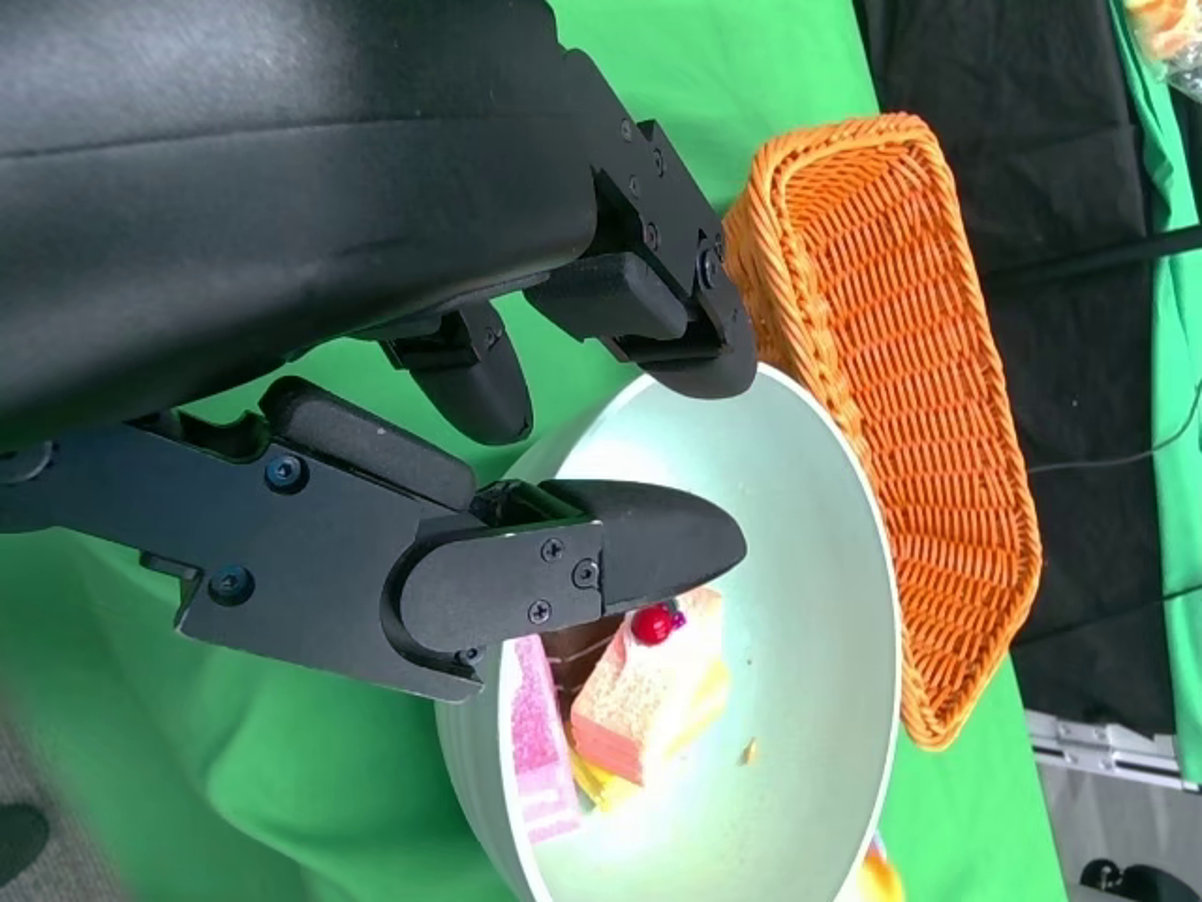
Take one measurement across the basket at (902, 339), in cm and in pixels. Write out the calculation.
Actual size ≈ 30.1 cm
Opposite edges: (816, 128), (968, 713)
Size in the image = √((968 - 816)² + (713 - 128)²) = 604 px
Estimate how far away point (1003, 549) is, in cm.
44.8
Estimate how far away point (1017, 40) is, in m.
0.796
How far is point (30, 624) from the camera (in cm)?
19.6
